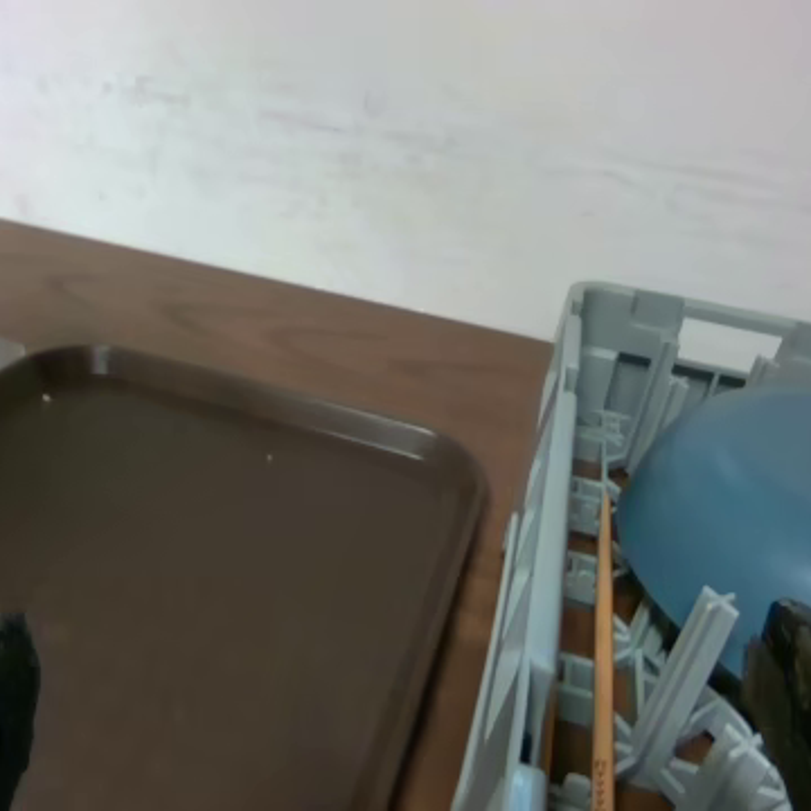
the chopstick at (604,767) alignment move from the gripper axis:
right 7.4 centimetres / down 14.1 centimetres
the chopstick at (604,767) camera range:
24.3 centimetres
